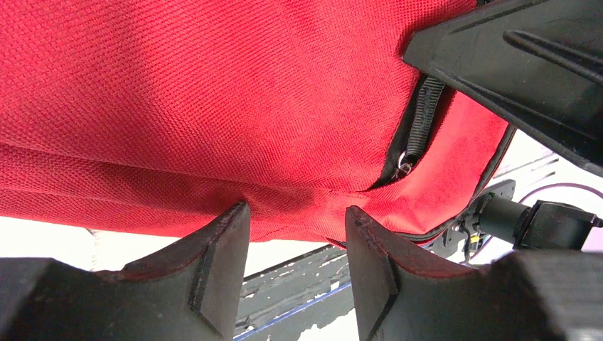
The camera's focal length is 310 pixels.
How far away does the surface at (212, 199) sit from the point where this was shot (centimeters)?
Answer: 13.5 cm
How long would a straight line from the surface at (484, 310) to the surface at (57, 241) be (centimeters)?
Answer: 22.7 cm
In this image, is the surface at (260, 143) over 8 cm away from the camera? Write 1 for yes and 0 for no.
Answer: 1
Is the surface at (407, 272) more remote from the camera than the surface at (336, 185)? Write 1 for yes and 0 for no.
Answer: 0
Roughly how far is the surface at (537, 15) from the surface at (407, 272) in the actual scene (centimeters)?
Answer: 9.5 cm
